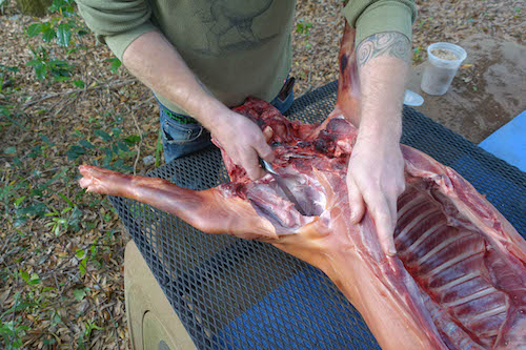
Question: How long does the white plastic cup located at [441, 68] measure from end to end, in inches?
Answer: 5.2 in

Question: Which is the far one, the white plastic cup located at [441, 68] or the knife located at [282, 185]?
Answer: the white plastic cup

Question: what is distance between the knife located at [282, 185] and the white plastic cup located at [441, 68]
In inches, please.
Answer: 23.2 in

